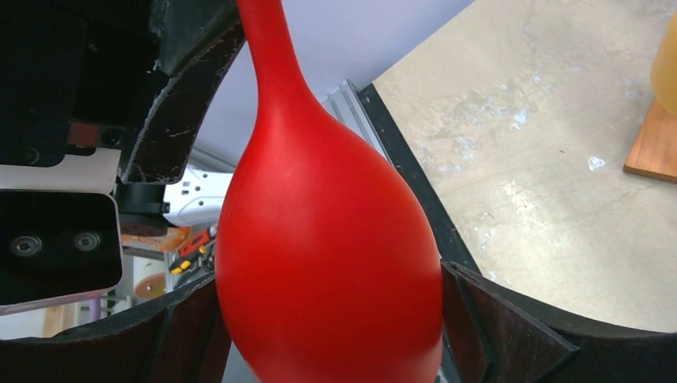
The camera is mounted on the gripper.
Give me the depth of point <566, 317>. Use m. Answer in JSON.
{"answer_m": 0.080}
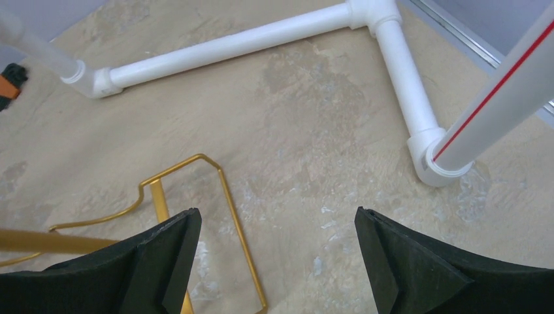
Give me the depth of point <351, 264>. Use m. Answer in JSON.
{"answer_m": 0.254}
